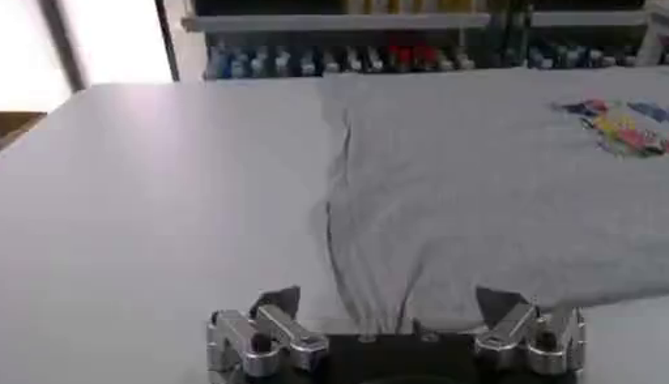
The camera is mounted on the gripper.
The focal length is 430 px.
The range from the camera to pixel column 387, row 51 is 138.6 cm.
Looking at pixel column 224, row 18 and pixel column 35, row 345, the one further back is pixel column 224, row 18.
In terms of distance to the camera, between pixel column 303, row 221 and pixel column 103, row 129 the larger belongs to pixel column 103, row 129.
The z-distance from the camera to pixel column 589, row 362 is 20.6 cm.
